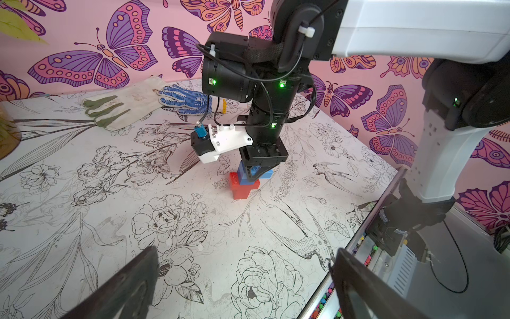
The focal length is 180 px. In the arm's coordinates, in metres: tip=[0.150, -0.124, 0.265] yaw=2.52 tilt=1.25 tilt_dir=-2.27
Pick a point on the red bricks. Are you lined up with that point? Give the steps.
Red bricks: at (242, 189)
Spot straight below the gripper: (206, 313)
Gap right in the picture: about 0.042 m
Gap up in the picture: about 0.194 m
Picture right, in the arm's axes = (cos(yaw), sin(yaw)) = (cos(2.52), sin(2.52)) = (-0.813, 0.582)
Picture up, in the arm's axes = (-sin(yaw), cos(yaw)) = (-0.582, -0.813)
Move = gap right * picture right + gap up * picture up = 0.042 * (-0.813, 0.582) + 0.194 * (-0.582, -0.813) = (-0.147, -0.133) m
Goal = tip + move = (0.150, -0.124) + (-0.147, -0.133) = (0.003, -0.257) m
Distance to move = sqrt((-0.147)^2 + (-0.133)^2) = 0.198 m
Lined up (within 0.02 m)? 0.198 >= 0.02, so no
